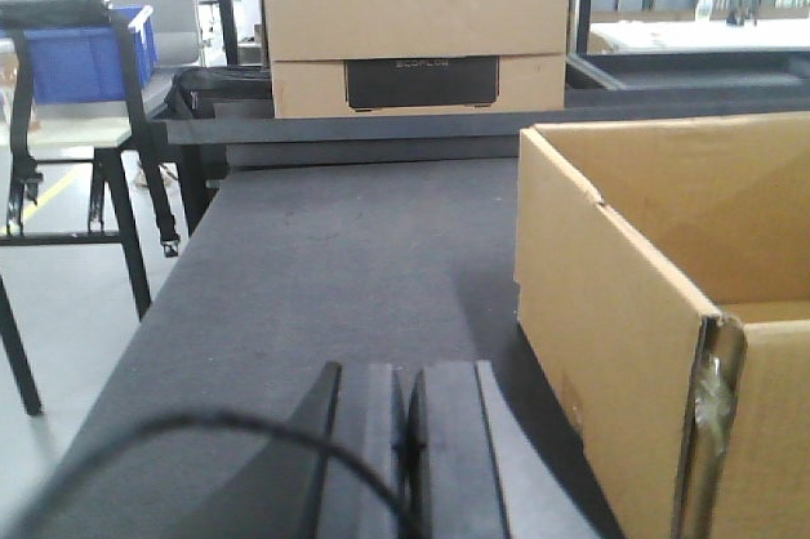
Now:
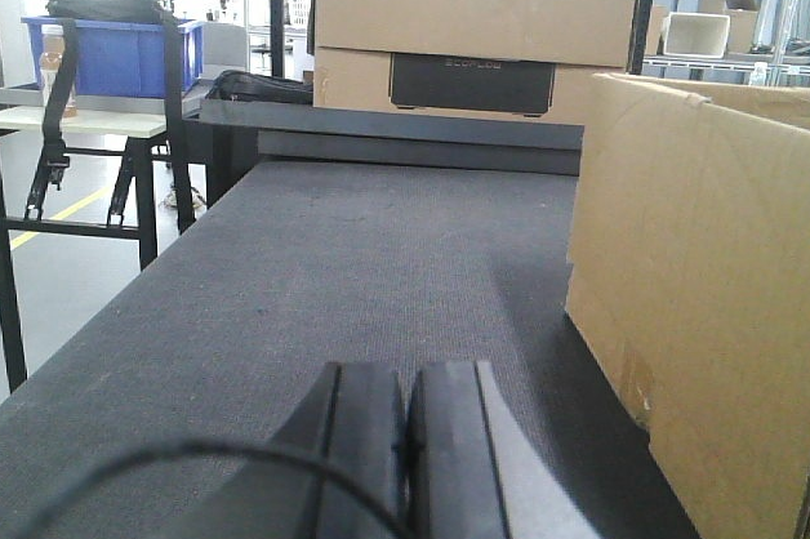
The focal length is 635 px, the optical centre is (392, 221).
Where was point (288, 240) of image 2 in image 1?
[271, 269]
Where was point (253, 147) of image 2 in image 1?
[222, 157]
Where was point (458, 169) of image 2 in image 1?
[418, 163]
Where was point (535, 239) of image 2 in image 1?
[491, 240]
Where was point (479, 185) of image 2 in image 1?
[438, 181]
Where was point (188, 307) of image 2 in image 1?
[195, 357]
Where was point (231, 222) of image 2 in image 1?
[215, 253]
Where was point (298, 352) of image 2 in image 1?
[296, 394]
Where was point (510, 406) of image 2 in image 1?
hidden
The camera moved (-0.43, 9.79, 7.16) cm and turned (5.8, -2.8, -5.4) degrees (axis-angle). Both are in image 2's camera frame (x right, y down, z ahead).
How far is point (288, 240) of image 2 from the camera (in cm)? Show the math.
Same point in image 1: (271, 269)
Lens distortion: small
Without the rotation = (271, 269) rotated by (-5.8, 2.8, 5.4) degrees = (295, 323)
Shift in y = 323 - 240 = 83 px
Pixels from centre = 323 - 221 = 102 px
Depth = (focal length * move down - pixels from centre * move ahead) / shift = (635 * 9.79 - 102 * 7.16) / 83 = (6216.65 - 730.32) / 83 = 5486.33 / 83 = 66.1 cm
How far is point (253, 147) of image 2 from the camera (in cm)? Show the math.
Same point in image 1: (222, 157)
Lens distortion: small
Without the rotation = (222, 157) rotated by (-5.8, 2.8, 5.4) degrees = (259, 208)
Shift in y = 208 - 147 = 61 px
Pixels from centre = 208 - 221 = -13 px
Depth = (focal length * move down - pixels from centre * move ahead) / shift = (635 * 9.79 - (-13) * 7.16) / 61 = (6216.65 - (-93.08)) / 61 = 6309.73 / 61 = 103.4 cm
